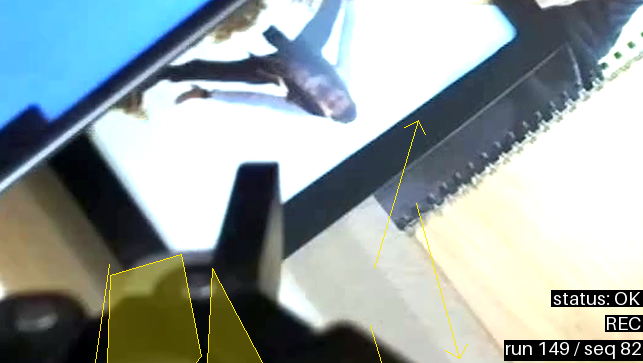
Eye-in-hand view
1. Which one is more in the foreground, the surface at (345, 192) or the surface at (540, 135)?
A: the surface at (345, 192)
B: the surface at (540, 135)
A
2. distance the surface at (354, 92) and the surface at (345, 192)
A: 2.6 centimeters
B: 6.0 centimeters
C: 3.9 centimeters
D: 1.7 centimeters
C
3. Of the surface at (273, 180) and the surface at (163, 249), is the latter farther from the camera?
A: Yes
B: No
A
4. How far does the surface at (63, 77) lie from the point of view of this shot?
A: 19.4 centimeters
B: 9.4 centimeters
A
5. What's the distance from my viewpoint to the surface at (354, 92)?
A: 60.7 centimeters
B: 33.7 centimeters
B
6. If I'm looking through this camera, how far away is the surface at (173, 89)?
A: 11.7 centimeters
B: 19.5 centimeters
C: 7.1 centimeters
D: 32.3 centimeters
D
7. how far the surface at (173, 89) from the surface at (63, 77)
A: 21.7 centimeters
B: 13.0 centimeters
B
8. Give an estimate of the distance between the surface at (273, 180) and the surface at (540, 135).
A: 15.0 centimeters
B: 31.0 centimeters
B
